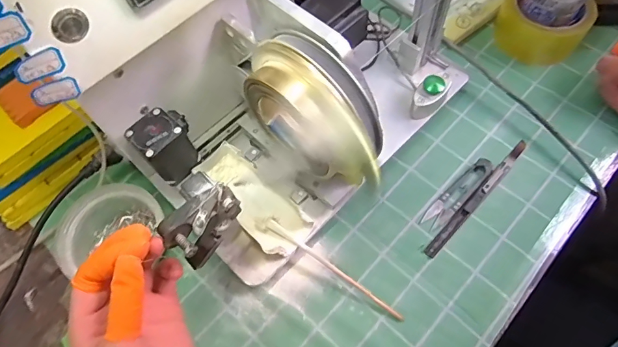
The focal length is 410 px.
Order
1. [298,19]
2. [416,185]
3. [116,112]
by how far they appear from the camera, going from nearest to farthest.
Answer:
1. [298,19]
2. [116,112]
3. [416,185]

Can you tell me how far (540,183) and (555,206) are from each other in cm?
2.8

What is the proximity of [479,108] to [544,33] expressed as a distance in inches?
4.31

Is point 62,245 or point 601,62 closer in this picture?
point 62,245

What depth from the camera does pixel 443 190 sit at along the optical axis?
436 millimetres

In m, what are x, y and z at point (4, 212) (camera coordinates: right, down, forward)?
(-0.323, 0.042, 0.433)

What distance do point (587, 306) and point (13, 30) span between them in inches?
22.38

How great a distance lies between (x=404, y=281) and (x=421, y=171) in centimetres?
12.2

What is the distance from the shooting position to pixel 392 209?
431mm

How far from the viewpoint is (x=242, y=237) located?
1.287 ft

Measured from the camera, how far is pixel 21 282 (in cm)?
42.5

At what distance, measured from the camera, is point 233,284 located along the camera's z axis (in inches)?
16.00

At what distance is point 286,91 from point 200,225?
0.119 metres

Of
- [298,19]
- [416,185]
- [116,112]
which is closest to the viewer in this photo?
[298,19]

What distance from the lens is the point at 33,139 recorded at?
1.289ft

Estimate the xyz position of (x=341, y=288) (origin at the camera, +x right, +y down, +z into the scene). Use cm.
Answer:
(3.2, 11.3, 40.0)

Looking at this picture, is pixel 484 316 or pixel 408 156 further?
pixel 408 156

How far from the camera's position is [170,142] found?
36.6cm

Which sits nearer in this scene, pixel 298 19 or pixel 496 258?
pixel 298 19

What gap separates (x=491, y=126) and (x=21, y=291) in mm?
538

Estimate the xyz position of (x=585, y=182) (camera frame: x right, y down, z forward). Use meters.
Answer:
(0.294, 0.009, 0.434)

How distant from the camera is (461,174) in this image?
1.453 ft

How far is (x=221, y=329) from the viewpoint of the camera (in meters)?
0.390
